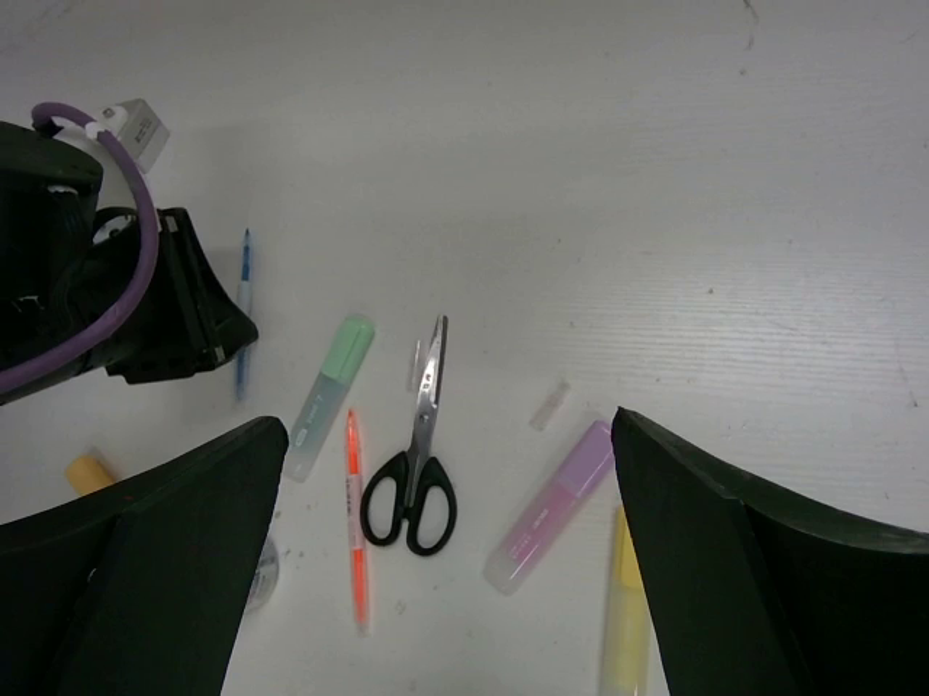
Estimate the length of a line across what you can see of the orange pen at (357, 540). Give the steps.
Physical size ~ 14.4 cm
Edge pixels: (349, 409), (363, 631)
Size in the image = sqrt((363 - 349)**2 + (631 - 409)**2) = 222 px
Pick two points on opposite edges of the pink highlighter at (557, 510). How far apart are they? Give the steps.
Physical size ~ 2.5 cm
Edge pixels: (537, 494), (570, 520)
Size in the image = sqrt((570 - 537)**2 + (520 - 494)**2) = 42 px
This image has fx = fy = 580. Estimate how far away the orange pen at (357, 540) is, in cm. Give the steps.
Depth = focal length * physical size / size in the image = 580 * 14.4 / 222 = 37.6 cm
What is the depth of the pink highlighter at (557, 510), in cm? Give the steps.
Depth = focal length * physical size / size in the image = 580 * 2.5 / 42 = 34.5 cm
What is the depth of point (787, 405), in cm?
33.0
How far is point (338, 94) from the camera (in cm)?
46.0
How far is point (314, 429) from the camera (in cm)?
39.3
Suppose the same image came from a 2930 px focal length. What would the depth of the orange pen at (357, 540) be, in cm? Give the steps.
Depth = focal length * physical size / size in the image = 2930 * 14.4 / 222 = 190.1 cm
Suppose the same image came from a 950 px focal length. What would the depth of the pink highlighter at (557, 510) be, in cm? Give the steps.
Depth = focal length * physical size / size in the image = 950 * 2.5 / 42 = 56.5 cm
